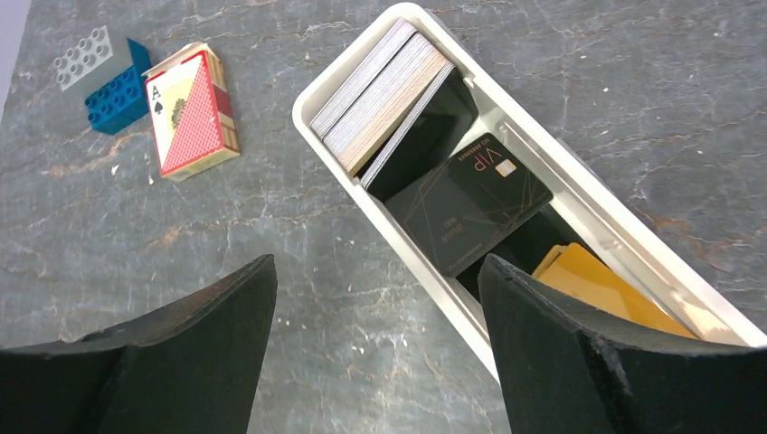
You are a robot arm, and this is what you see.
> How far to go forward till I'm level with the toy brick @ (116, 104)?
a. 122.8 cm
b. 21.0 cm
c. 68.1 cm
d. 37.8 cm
b
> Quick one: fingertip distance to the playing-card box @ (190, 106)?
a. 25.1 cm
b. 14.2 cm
a
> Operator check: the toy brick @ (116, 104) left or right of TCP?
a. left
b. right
a
